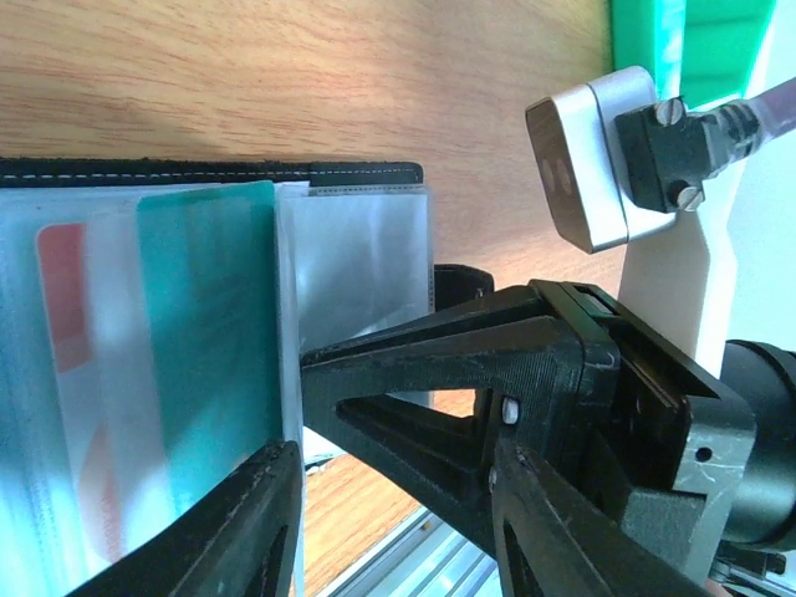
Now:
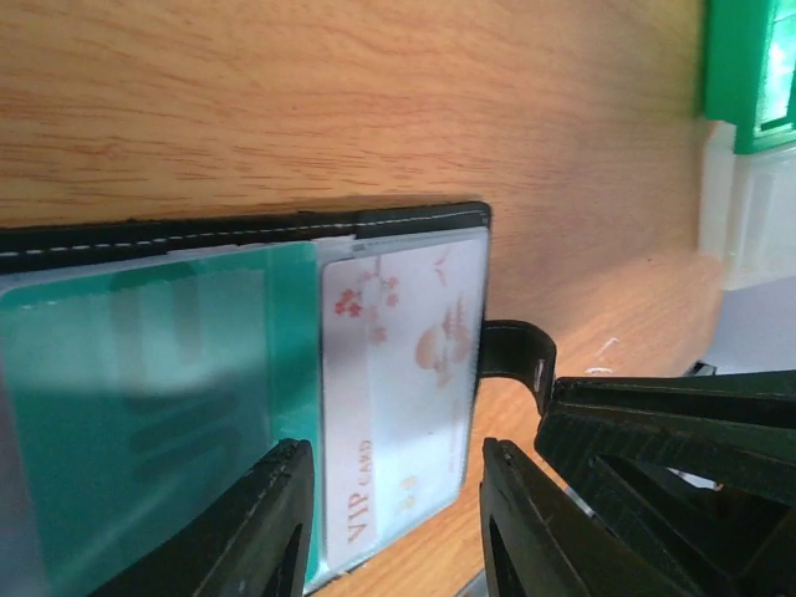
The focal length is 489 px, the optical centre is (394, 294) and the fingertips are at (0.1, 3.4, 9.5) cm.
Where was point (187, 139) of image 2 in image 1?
[182, 102]
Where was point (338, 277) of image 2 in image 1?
[299, 211]
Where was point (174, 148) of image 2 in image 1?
[173, 108]
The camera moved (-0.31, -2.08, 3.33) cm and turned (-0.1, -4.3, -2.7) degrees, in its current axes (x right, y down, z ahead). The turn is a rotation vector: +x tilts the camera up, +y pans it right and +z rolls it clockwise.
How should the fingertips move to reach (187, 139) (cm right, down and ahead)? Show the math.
In image 1: (182, 102)
Lens distortion: small
Corrected for the turn = (182, 102) rotated by (0.1, 4.3, 2.7) degrees = (233, 98)
Shift in x = 233 − 187 = 46 px
Pixels from centre = 233 − 394 = -161 px
Depth = (focal length × move right − pixels from centre × move ahead) ÷ shift = (489 × (-0.31) − (-161) × 3.33) ÷ 46 = (-151.59 − (-536.13)) ÷ 46 = 384.54 ÷ 46 = 8.4 cm
Right of the camera = (x − centre x) × depth ÷ focal length = (187 − 394) × 8.4 ÷ 489 = -3.6 cm
Down from the camera = (y − centre y) × depth ÷ focal length = (139 − 294) × 8.4 ÷ 489 = -2.7 cm
From the fingertips = (right, down, depth) − fingertips = (-3.6, -2.7, 8.4) − (0.1, 3.4, 9.5) = (-3.7, -6.1, -1.1) cm
Between the fingers? no
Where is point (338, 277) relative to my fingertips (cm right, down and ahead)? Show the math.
In image 1: (299, 211)
Lens distortion: small
Corrected for the turn = (299, 211) rotated by (0.1, 4.3, 2.7) degrees = (341, 208)
Shift in y = 208 − 277 = -69 px
Pixels from centre = 208 − 294 = -86 px
Depth = (focal length × move down − pixels from centre × move ahead) ÷ shift = (489 × (-2.08) − (-86) × 3.33) ÷ (-69) = (-1017.12 − (-286.38)) ÷ (-69) = -730.74 ÷ (-69) = 10.6 cm
Right of the camera = (x − centre x) × depth ÷ focal length = (338 − 394) × 10.6 ÷ 489 = -1.2 cm
Down from the camera = (y − centre y) × depth ÷ focal length = (277 − 294) × 10.6 ÷ 489 = -0.4 cm
From the fingertips = (right, down, depth) − fingertips = (-1.2, -0.4, 10.6) − (0.1, 3.4, 9.5) = (-1.3, -3.8, 1.1) cm
Between the fingers? no
